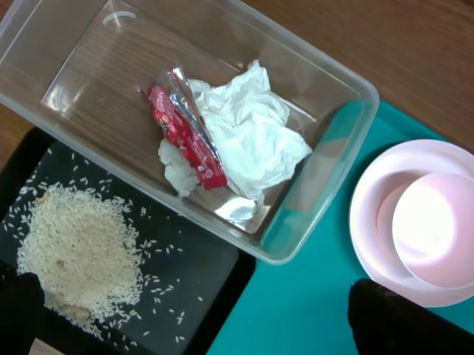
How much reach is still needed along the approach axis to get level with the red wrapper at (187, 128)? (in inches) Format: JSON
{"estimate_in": 9.5}
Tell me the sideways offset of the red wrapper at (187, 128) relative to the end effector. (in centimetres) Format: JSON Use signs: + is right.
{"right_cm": -1.1}
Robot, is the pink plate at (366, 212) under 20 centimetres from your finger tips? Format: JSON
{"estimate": false}
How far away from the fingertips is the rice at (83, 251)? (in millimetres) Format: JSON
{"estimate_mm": 290}
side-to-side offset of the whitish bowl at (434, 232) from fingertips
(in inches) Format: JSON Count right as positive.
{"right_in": 10.9}
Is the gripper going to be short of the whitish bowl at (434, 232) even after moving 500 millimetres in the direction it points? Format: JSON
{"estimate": false}
